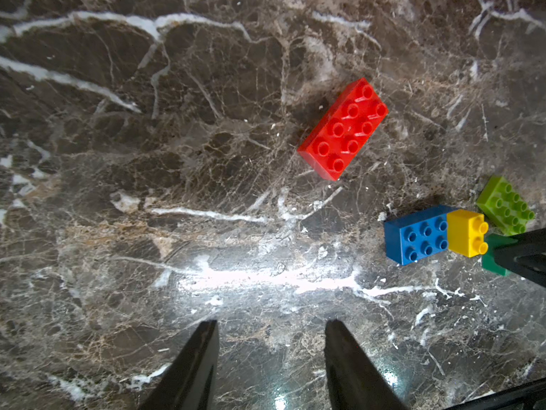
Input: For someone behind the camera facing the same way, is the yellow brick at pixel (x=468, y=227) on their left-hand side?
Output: no
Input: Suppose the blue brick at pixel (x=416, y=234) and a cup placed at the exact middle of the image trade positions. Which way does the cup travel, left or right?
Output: right
